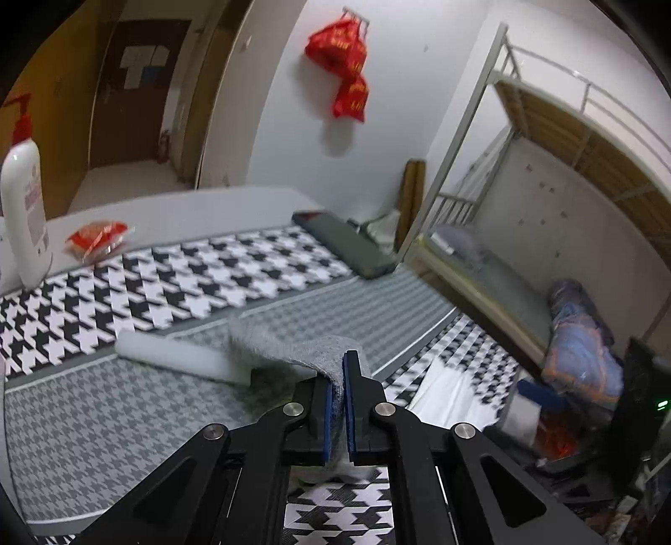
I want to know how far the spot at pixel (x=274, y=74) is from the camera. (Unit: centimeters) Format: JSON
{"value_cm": 83.1}
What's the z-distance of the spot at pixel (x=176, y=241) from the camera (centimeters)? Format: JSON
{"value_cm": 25.5}
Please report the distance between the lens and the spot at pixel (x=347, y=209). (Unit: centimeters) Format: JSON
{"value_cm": 181.0}
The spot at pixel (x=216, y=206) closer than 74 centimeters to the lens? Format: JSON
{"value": true}
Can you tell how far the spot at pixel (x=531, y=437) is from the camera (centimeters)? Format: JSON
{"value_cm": 19.1}
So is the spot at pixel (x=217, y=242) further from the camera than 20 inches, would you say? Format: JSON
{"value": false}
